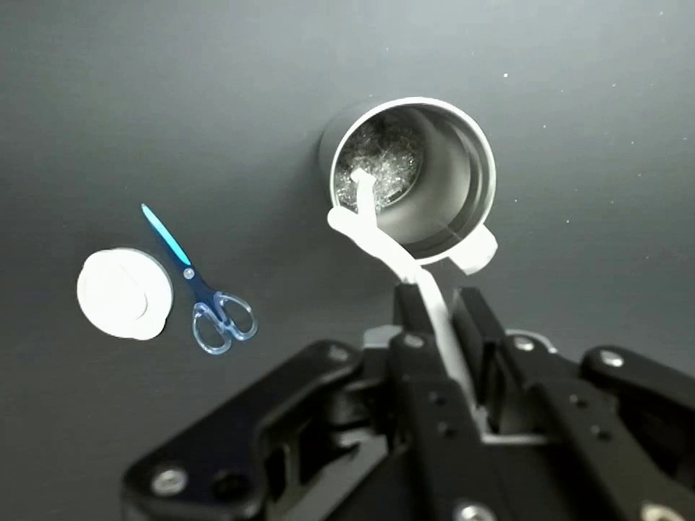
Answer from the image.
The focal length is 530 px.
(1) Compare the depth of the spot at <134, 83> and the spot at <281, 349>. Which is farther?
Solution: the spot at <281, 349>
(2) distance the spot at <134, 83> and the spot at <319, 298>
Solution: around 25.6 centimetres
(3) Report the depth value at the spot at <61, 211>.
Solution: around 48.7 centimetres
